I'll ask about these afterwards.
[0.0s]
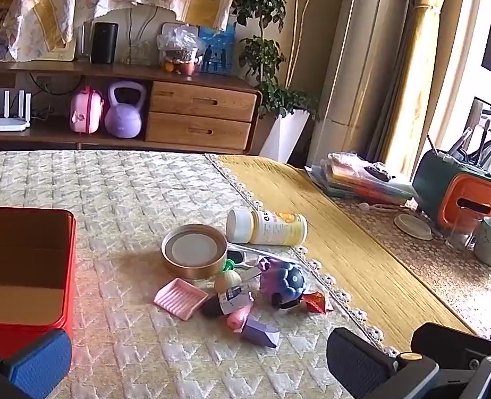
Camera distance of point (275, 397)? The depth is 0.317 m.
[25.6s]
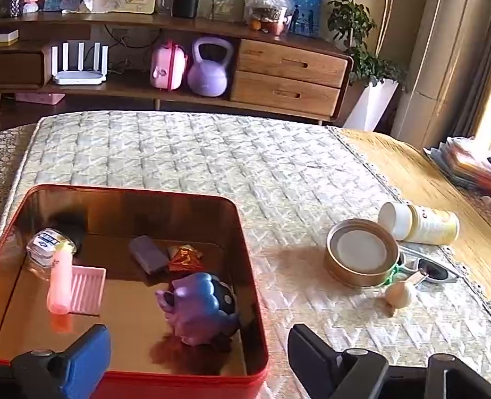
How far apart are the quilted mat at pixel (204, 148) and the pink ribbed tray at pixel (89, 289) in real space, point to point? Looks like 0.316 m.
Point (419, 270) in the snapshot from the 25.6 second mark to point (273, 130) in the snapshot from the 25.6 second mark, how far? It comes to 0.359 m.
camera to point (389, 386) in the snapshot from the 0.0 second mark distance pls Close to 0.078 m.
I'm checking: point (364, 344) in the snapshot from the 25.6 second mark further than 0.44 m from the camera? no
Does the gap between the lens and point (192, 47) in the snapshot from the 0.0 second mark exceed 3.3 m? no
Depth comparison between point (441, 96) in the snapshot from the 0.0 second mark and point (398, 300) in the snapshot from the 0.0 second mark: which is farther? Point (441, 96) in the snapshot from the 0.0 second mark lies farther out.
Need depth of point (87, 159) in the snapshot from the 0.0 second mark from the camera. 0.690 m.
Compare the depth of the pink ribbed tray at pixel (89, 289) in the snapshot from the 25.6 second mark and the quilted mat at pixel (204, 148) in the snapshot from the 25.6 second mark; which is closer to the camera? It's the pink ribbed tray.
